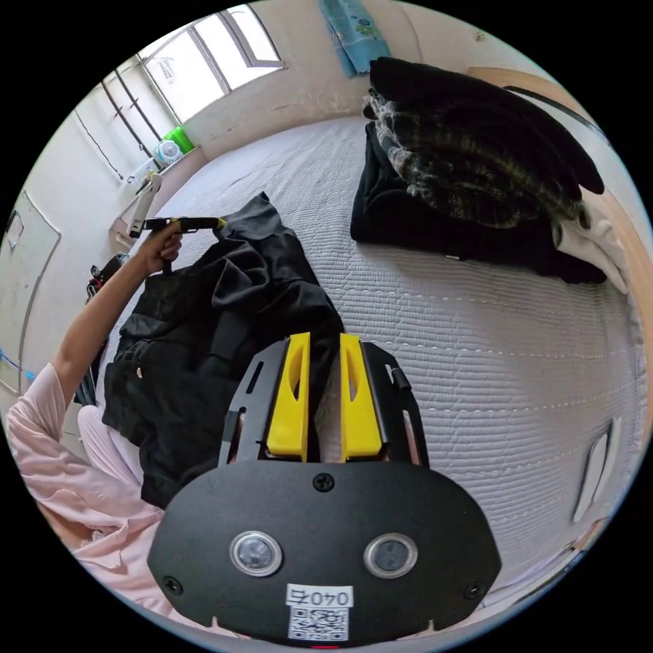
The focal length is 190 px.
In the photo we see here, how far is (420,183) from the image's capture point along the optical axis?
149 millimetres

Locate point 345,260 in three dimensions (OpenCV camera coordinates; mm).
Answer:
(26, -111, 276)

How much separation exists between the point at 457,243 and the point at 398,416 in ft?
0.839

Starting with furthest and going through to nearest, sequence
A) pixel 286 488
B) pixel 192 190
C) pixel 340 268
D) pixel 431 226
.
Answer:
pixel 192 190, pixel 340 268, pixel 431 226, pixel 286 488

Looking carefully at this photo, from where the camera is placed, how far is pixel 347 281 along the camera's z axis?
0.260m

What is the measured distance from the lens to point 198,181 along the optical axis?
909mm

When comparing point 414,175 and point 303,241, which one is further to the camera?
point 303,241

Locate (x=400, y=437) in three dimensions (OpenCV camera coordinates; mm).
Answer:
(27, 38, 62)

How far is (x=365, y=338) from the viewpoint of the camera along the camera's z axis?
0.729 feet

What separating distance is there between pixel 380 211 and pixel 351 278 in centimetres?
10.1

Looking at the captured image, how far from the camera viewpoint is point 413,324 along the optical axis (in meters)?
0.213

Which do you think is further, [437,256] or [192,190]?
[192,190]

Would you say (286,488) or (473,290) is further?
(473,290)

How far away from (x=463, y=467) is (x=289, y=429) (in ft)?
0.662

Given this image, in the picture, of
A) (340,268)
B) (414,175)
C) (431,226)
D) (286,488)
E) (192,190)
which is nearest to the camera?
(286,488)

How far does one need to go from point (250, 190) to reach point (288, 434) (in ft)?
2.387

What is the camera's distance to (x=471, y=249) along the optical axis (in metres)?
0.205

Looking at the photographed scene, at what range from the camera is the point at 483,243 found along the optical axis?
18.7 centimetres

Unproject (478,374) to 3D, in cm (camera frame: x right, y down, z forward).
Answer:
(16.8, 4.5, 17.2)

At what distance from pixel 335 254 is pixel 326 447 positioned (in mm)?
265

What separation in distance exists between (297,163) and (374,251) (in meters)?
0.567

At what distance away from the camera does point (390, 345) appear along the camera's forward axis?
21.0 centimetres

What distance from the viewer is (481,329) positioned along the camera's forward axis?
18.9cm
